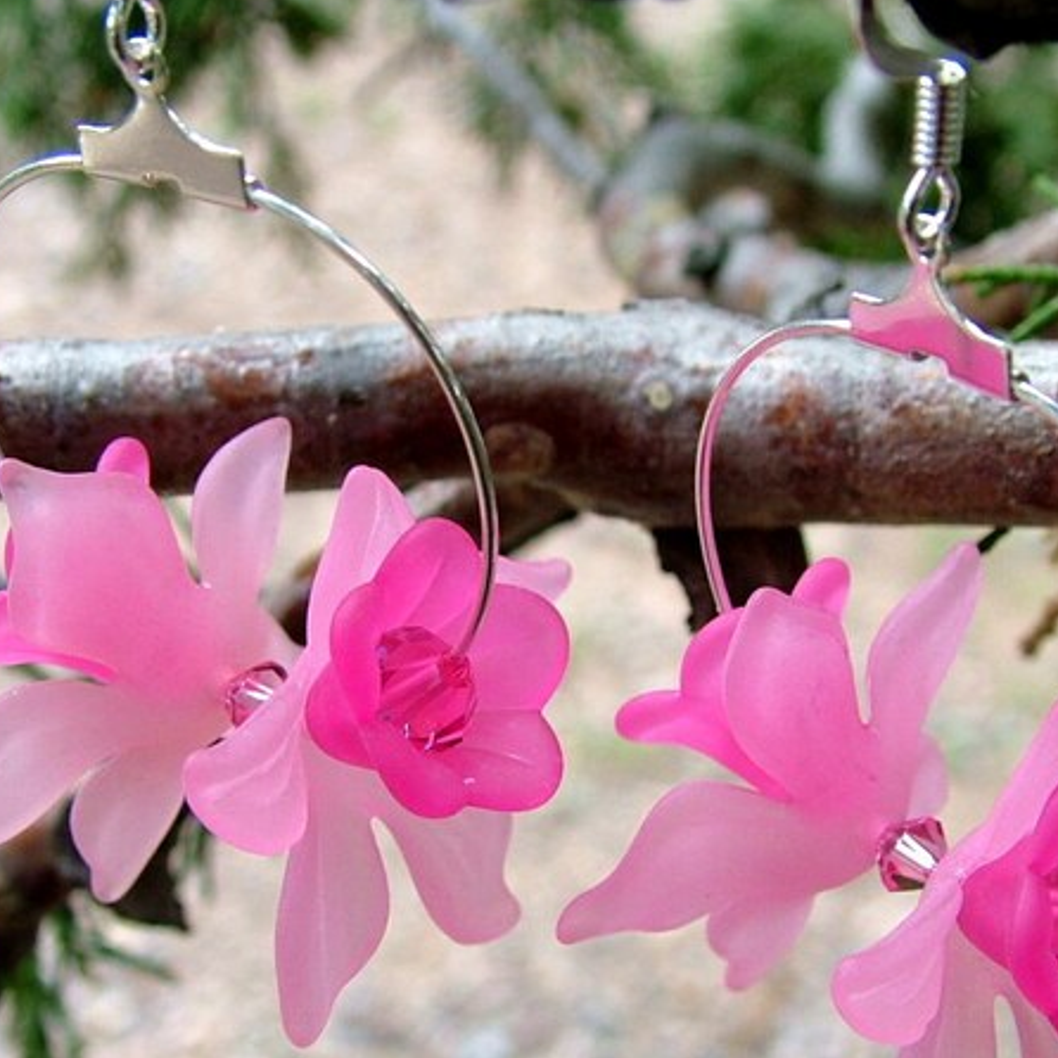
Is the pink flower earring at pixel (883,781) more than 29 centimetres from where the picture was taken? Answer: no
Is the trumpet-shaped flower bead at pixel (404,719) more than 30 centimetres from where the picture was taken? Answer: no
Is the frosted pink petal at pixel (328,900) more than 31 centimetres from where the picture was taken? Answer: no
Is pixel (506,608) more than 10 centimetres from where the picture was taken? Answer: yes
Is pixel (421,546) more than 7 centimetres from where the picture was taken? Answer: yes
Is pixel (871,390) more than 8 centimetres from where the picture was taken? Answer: yes
